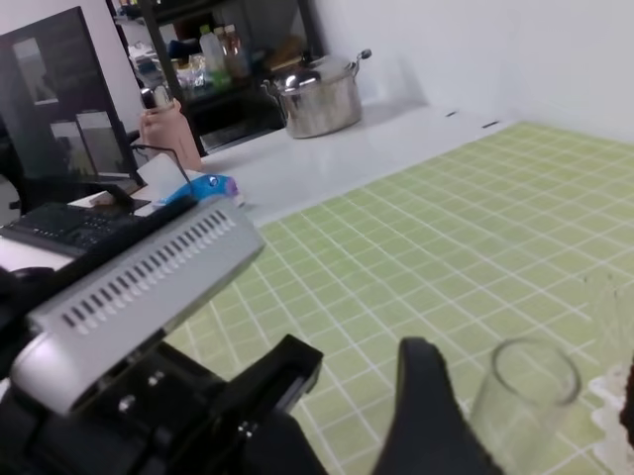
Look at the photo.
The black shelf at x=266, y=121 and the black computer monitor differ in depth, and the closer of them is the black computer monitor.
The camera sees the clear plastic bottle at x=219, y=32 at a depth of 1868 millimeters.
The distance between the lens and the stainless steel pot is 1387 millimeters.
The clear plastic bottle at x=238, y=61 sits 1921 millimeters from the camera.
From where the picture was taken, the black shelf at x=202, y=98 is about 1850 millimeters away.
